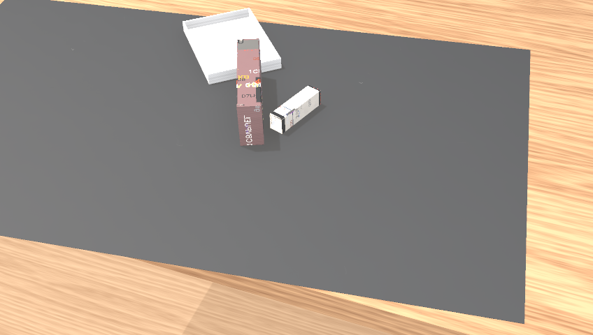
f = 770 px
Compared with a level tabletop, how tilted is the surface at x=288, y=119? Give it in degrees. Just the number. 89
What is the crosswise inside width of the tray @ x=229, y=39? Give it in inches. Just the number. 3
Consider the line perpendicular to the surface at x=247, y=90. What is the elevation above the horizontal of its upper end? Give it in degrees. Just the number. 90
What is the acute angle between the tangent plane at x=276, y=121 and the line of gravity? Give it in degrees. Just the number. 1
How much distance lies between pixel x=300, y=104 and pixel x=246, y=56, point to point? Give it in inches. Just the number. 3
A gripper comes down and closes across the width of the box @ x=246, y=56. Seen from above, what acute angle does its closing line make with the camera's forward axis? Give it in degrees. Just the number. 87
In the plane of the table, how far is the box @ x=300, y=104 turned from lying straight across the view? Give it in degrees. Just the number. 50
